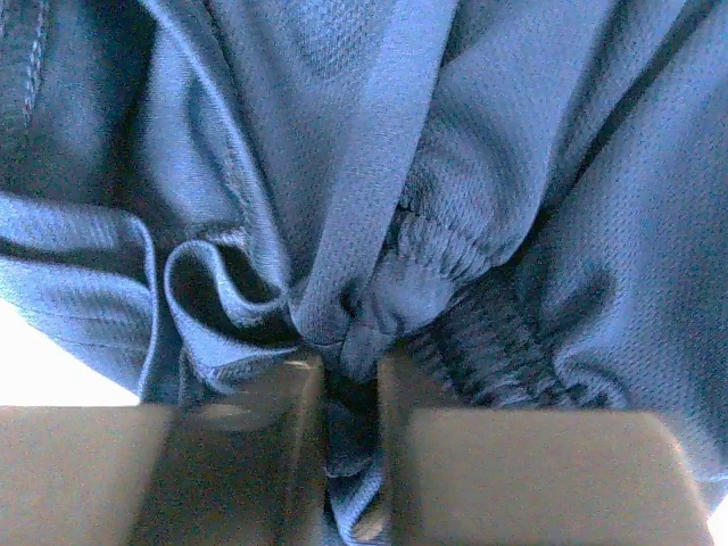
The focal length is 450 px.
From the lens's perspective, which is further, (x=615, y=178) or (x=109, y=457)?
(x=615, y=178)

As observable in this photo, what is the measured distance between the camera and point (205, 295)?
11.6 centimetres

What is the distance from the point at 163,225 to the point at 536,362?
0.340 ft

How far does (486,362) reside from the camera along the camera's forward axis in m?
0.113

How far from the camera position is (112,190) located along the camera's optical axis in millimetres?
122

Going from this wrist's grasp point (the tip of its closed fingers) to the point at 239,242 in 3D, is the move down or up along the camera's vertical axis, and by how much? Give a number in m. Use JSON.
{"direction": "up", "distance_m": 0.026}

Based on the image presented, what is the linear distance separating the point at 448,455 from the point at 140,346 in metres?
0.119

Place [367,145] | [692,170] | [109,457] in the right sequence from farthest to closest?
[692,170], [367,145], [109,457]

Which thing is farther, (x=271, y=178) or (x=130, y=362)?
(x=130, y=362)

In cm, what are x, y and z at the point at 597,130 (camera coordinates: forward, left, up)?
(11.1, -5.6, 3.5)

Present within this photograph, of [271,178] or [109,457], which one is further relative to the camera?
[271,178]

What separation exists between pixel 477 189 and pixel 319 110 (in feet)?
0.133

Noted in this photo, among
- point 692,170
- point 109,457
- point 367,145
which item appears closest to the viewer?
point 109,457

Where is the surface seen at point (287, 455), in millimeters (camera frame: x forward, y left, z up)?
(65, 13, -27)

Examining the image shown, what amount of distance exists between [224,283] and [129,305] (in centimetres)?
3.2

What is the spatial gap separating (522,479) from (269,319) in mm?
90

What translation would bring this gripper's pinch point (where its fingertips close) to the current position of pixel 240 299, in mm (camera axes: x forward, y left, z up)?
(-40, 27, 12)

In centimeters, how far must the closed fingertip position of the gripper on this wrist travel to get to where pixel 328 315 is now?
4.9

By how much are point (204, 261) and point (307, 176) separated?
0.034 m

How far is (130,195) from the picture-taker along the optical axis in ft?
0.401

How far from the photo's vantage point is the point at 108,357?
0.408 feet

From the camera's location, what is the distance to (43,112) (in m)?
0.105

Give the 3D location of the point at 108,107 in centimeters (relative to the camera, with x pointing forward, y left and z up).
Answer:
(11.5, 6.9, 4.2)

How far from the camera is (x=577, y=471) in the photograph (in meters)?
0.031

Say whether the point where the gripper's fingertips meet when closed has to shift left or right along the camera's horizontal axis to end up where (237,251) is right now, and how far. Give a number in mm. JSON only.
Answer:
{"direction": "left", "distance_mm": 29}

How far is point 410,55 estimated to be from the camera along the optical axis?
90mm

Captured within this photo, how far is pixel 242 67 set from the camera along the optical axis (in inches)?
3.98
